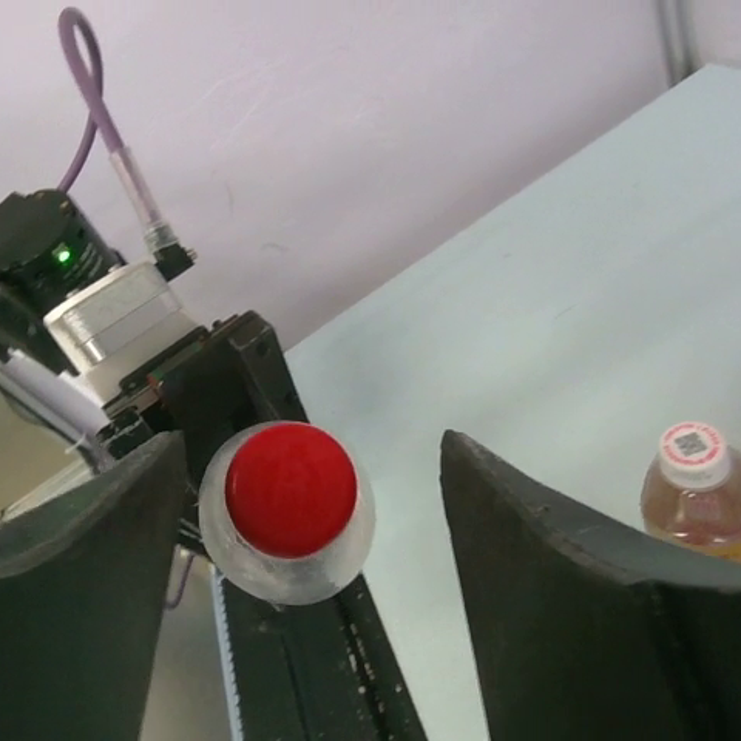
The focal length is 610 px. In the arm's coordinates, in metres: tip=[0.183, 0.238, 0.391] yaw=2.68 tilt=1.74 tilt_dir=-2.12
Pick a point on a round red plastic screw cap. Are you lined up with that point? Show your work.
Round red plastic screw cap: at (290, 487)
Where the gripper would land if it went straight down: (312, 442)
Offset right in the picture ≈ -0.003 m
Offset up in the picture ≈ -0.017 m
Picture right, in the arm's axes = (cos(yaw), sin(yaw)) = (cos(2.68), sin(2.68)) = (-0.895, 0.445)
Picture up, in the arm's axes = (-sin(yaw), cos(yaw)) = (-0.445, -0.895)
Move = offset right × picture right + offset up × picture up = -0.003 × (-0.895, 0.445) + (-0.017) × (-0.445, -0.895) = (0.010, 0.014) m
New position = tip + move = (0.183, 0.238) + (0.010, 0.014) = (0.193, 0.252) m
Distance to move = √(0.010² + 0.014²) = 0.017 m
Lined up (within 0.02 m)? 0.017 < 0.02, so yes
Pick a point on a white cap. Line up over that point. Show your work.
White cap: at (692, 454)
Where the gripper would land if it went straight down: (312, 442)
Offset right in the picture ≈ 0.107 m
Offset up in the picture ≈ 0.095 m
Picture right, in the arm's axes = (cos(yaw), sin(yaw)) = (cos(2.68), sin(2.68)) = (-0.895, 0.445)
Picture up, in the arm's axes = (-sin(yaw), cos(yaw)) = (-0.445, -0.895)
Move = offset right × picture right + offset up × picture up = 0.107 × (-0.895, 0.445) + 0.095 × (-0.445, -0.895) = (-0.138, -0.037) m
New position = tip + move = (0.183, 0.238) + (-0.138, -0.037) = (0.045, 0.201) m
Distance to move = √((-0.138)² + (-0.037)²) = 0.143 m
Lined up already (within 0.02 m)? 0.143 ≥ 0.02, so no
